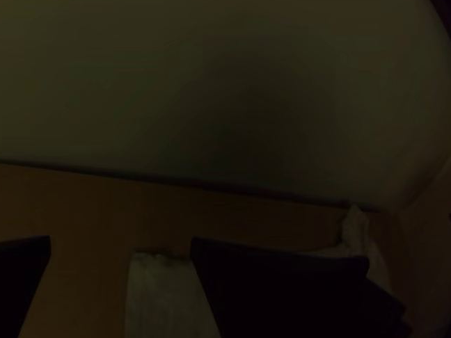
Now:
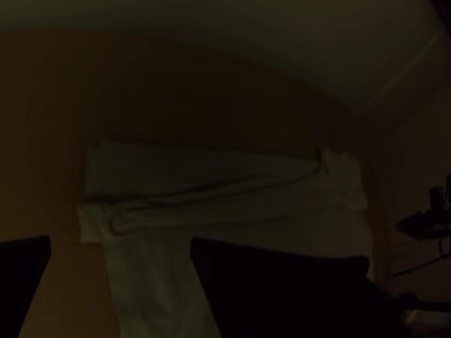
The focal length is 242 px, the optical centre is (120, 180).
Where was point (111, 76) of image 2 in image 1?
[154, 255]
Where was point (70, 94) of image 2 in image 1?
[108, 278]
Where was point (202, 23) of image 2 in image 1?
[265, 166]
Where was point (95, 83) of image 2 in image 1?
[137, 264]
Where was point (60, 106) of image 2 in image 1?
[96, 292]
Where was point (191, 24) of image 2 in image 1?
[254, 167]
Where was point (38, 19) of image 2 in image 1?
[83, 156]
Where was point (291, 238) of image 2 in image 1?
out of view
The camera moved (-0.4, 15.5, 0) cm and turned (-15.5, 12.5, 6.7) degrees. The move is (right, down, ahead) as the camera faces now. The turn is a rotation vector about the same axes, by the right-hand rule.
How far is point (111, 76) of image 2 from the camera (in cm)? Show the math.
Same point in image 1: (154, 255)
Lens distortion: too large to triangulate
Estimated depth: about 31.3 cm
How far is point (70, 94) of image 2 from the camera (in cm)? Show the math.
Same point in image 1: (108, 278)
Lens distortion: too large to triangulate
Estimated depth: about 28.7 cm
